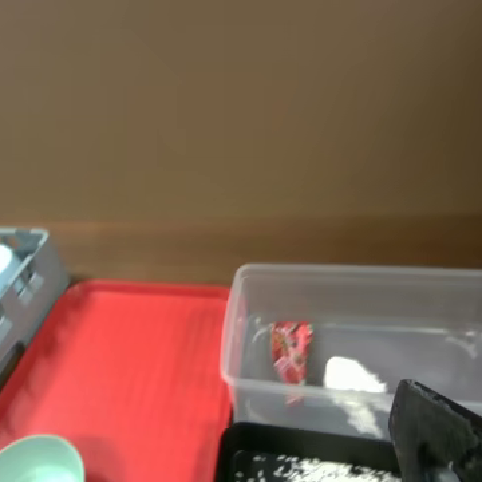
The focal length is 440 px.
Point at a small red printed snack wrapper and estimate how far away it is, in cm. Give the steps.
Pixel: (291, 332)
Edge pixels: (271, 353), (307, 353)
Size in pixels = 307 - 271 = 36 px
Physical size ≈ 4.5 cm
Distance = focal length * physical size / size in pixels = 440 * 4.5 / 36 = 55.0 cm
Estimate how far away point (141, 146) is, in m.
0.782
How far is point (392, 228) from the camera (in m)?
0.749
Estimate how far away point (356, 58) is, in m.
0.630
